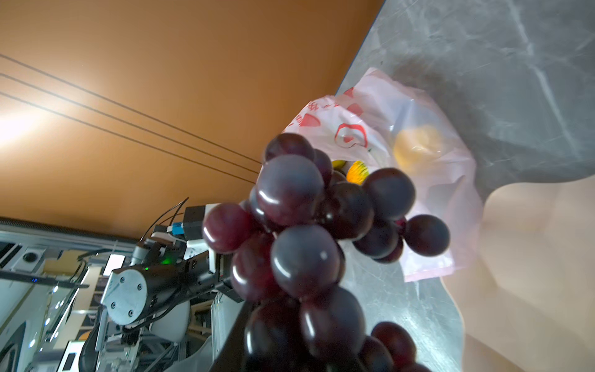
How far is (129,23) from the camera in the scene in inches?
18.05

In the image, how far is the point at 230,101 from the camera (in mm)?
599

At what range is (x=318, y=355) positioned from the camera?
5.6 centimetres

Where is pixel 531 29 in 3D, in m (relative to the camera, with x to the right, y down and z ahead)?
(0.334, -0.196, 0.289)

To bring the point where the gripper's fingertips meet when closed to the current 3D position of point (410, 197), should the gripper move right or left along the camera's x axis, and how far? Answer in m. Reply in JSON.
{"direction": "right", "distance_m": 0.046}

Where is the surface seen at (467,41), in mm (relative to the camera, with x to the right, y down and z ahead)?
(301, -223, 355)

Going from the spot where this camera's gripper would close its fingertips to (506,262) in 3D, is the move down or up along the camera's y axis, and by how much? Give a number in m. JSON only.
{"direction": "down", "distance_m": 0.029}

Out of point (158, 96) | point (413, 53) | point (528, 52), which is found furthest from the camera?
point (158, 96)

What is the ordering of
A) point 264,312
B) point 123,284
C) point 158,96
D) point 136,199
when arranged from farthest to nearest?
point 136,199, point 158,96, point 123,284, point 264,312

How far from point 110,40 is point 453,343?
79.7cm

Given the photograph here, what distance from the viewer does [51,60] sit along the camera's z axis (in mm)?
444

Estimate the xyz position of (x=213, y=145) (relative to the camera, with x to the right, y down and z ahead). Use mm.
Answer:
(-236, -104, 637)

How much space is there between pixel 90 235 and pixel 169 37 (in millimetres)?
576

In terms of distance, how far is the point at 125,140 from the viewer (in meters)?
0.555

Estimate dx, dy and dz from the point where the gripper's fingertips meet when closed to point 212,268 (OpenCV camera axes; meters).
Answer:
(-0.110, 0.062, 0.195)

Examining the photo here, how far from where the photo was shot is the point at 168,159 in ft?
2.012

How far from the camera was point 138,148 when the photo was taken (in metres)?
0.573

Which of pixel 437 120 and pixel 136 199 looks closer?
pixel 437 120

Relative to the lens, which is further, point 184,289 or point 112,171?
point 112,171

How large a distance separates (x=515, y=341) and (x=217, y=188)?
2.287 ft

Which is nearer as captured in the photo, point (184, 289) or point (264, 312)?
point (264, 312)

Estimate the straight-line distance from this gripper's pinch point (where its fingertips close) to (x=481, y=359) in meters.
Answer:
0.239

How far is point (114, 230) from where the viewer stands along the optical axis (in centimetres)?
65.2

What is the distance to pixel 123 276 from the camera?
0.253 m

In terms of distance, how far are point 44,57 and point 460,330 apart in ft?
2.829

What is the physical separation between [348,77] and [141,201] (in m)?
0.711

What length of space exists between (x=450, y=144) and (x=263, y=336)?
1.050 ft
